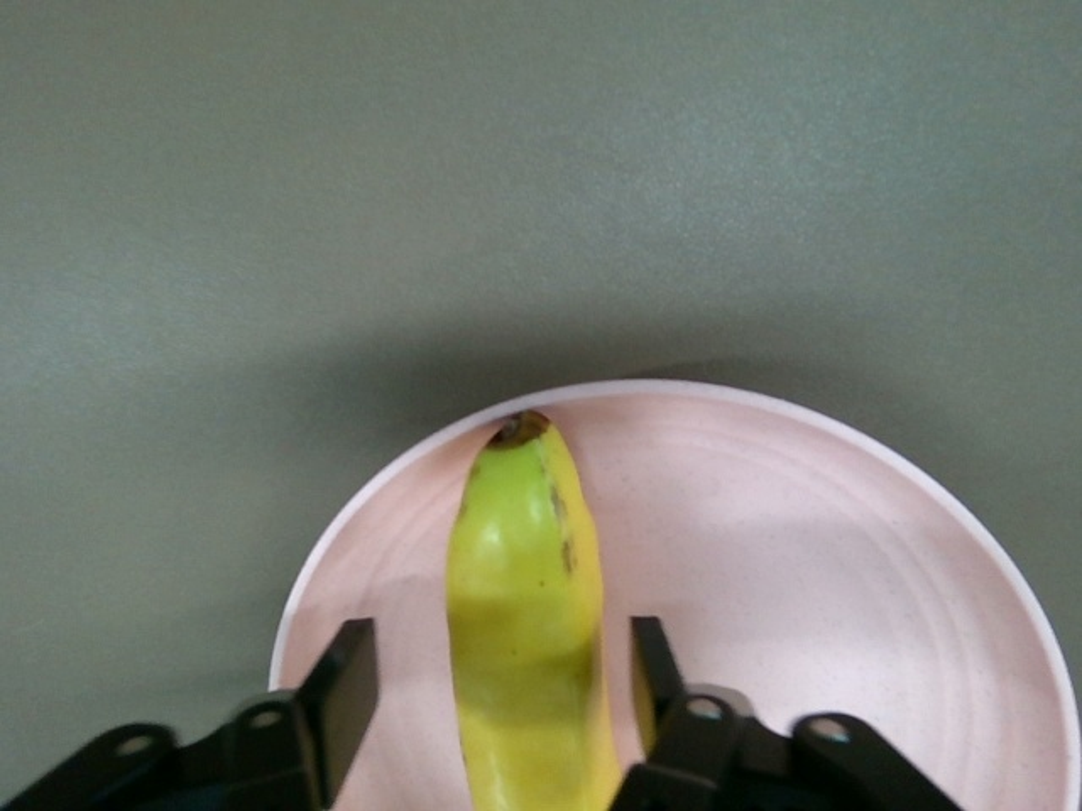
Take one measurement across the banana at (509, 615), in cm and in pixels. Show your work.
Actual size ≈ 3.7 cm
Endpoints: (446, 622), (603, 607)
Size in the image = √((603 − 446)² + (622 − 607)²) = 158 px
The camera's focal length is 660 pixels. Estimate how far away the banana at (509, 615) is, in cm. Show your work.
Distance from the camera = focal length × actual size ÷ size in the image = 660 × 3.7 ÷ 158 = 15.5 cm
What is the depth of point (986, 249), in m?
0.153
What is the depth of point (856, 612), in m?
0.169
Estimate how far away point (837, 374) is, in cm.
16.3
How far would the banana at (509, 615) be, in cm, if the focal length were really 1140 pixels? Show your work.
Distance from the camera = focal length × actual size ÷ size in the image = 1140 × 3.7 ÷ 158 = 26.7 cm
